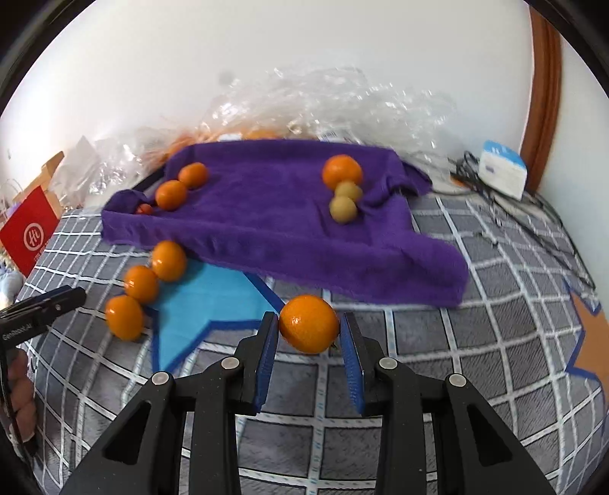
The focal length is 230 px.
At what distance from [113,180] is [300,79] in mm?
383

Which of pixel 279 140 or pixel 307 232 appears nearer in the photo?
pixel 307 232

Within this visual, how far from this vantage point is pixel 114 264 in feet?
0.627

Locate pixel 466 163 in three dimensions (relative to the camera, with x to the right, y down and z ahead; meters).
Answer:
(0.277, -0.169, 0.320)

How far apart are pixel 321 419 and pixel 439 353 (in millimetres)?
82

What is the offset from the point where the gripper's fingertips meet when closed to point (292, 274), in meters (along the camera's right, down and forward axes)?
(-0.013, -0.026, 0.037)

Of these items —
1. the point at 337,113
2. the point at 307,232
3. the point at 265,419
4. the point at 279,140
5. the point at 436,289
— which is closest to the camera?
the point at 265,419

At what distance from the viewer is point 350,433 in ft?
0.317

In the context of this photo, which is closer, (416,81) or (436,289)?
(436,289)

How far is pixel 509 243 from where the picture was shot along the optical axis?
0.189 m

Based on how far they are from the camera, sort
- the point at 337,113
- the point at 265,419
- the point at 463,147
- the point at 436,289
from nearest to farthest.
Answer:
the point at 265,419, the point at 436,289, the point at 337,113, the point at 463,147

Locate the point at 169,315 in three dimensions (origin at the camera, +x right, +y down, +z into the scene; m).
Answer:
(-0.106, 0.043, 0.153)

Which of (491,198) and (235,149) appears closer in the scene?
(491,198)

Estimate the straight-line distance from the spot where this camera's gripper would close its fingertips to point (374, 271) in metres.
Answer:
0.052

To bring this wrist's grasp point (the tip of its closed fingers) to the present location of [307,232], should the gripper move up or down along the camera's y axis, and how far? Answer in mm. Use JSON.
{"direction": "up", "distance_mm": 59}

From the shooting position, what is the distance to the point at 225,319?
0.497 ft

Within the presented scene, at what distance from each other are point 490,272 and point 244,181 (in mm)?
288

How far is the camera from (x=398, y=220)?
0.545ft

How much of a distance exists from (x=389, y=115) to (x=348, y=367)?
377mm

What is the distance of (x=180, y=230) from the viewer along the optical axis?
172 millimetres

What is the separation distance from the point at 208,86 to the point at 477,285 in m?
0.565

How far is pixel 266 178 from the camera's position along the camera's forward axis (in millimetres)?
280

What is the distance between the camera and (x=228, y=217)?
0.225 metres

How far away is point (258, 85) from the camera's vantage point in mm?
324

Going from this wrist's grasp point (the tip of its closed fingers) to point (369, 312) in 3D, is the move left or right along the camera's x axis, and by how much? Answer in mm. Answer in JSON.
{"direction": "right", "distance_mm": 39}

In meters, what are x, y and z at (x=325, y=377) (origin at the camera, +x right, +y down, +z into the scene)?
(0.009, 0.067, 0.122)

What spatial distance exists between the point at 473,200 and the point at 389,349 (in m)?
0.242
